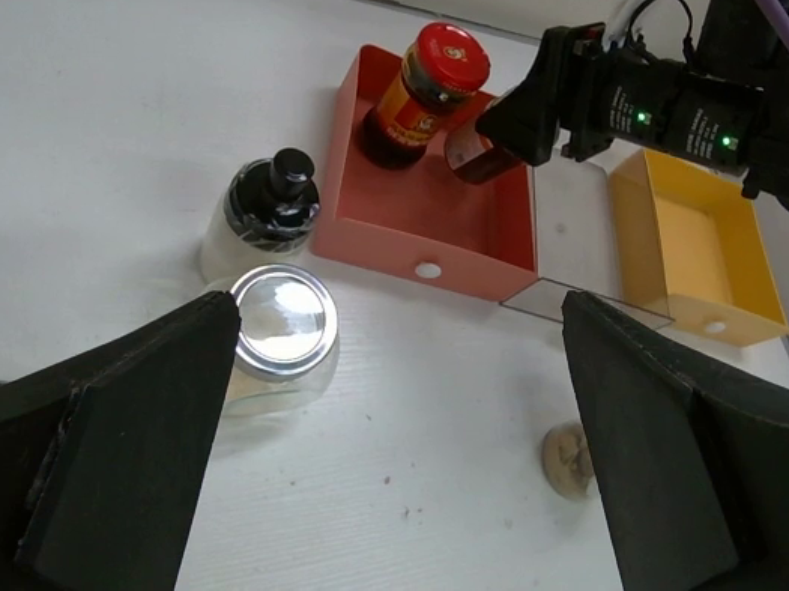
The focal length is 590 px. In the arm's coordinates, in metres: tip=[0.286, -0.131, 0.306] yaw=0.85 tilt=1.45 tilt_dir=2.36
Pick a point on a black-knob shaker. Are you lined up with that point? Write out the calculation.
Black-knob shaker: pixel (271, 208)
Where the gripper would land, going straight down: (208, 477)
Gap right in the picture ≈ -0.006 m (as if seen from straight overhead; perspective puts the point's pixel right of the landing spot)
Gap up in the picture ≈ 0.134 m
Picture right, in the arm's axes = (cos(yaw), sin(yaw)) = (cos(0.85), sin(0.85)) = (0.660, 0.751)
Picture up, in the arm's axes = (-sin(yaw), cos(yaw)) = (-0.751, 0.660)
Move = gap right * picture right + gap up * picture up = -0.006 * (0.660, 0.751) + 0.134 * (-0.751, 0.660) = (-0.105, 0.084) m
Goal = tip + move = (0.286, -0.131) + (-0.105, 0.084) = (0.181, -0.047) m
Length of the move = sqrt((-0.105)^2 + 0.084^2) = 0.134 m
Lined up (within 0.02 m)? 0.134 >= 0.02, so no
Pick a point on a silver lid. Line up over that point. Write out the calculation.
Silver lid: pixel (283, 328)
Where the gripper would land, going straight down: (208, 477)
Gap right in the picture ≈ 0.013 m
Gap up in the picture ≈ 0.067 m
Picture right, in the arm's axes = (cos(yaw), sin(yaw)) = (cos(0.85), sin(0.85)) = (0.660, 0.751)
Picture up, in the arm's axes = (-sin(yaw), cos(yaw)) = (-0.751, 0.660)
Move = gap right * picture right + gap up * picture up = 0.013 * (0.660, 0.751) + 0.067 * (-0.751, 0.660) = (-0.042, 0.054) m
Goal = tip + move = (0.286, -0.131) + (-0.042, 0.054) = (0.244, -0.077) m
Length of the move = sqrt((-0.042)^2 + 0.054^2) = 0.068 m
Lined up before moving (within 0.02 m)? 0.068 >= 0.02, so no
